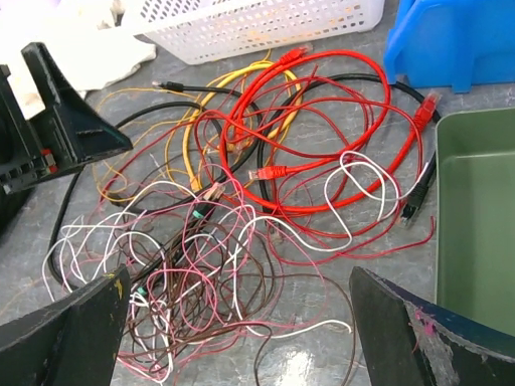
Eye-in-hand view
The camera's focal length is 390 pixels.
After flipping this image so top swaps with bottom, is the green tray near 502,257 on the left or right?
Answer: Right
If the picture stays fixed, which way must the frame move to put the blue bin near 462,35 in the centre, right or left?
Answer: Right
